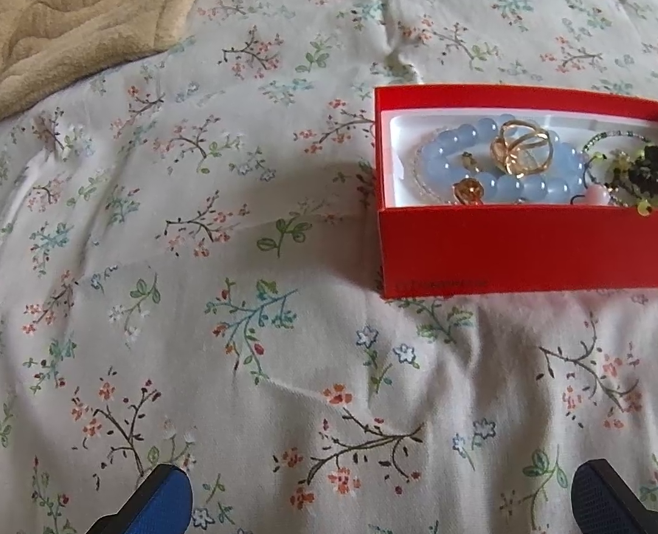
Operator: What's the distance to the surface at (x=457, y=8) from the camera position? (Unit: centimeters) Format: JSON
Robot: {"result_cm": 33.3}
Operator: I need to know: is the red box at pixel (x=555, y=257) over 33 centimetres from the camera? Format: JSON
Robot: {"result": false}
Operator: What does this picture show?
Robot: It shows an open box of beaded and gold-colored jewelry resting on a floral cloth, seen from a gripper's camera.
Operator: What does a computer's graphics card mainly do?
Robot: It renders images for display.
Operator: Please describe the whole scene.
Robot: An open red box with a white inside sits on a pale cloth printed with small flowers and branches, holding pale blue beads and other jewelry. A tan, soft-looking fabric lies in the top left corner. The tips of two gripper fingers show along the bottom edge.
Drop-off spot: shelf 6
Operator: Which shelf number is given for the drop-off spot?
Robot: The drop-off spot is shelf 6.
